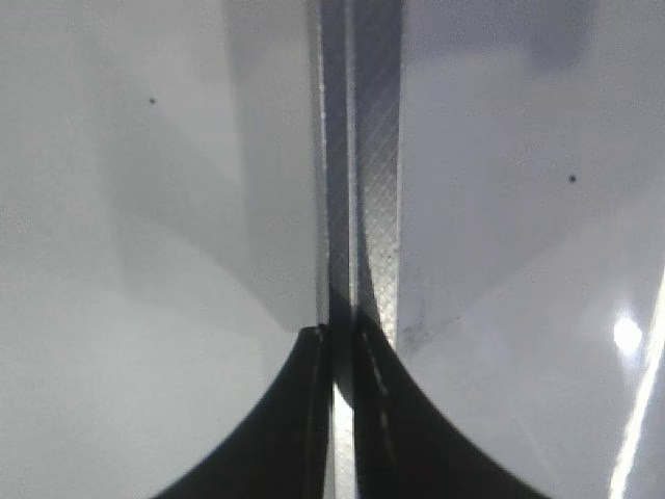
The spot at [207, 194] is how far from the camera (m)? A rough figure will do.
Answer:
approx. 0.13 m
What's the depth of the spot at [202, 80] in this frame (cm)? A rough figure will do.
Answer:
approx. 12 cm
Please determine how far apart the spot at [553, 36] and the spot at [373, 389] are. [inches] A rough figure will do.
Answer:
approx. 3 in
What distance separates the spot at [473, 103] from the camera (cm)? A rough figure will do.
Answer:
approx. 12 cm
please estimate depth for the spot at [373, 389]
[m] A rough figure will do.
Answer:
approx. 0.09 m
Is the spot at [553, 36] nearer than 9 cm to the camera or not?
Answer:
no
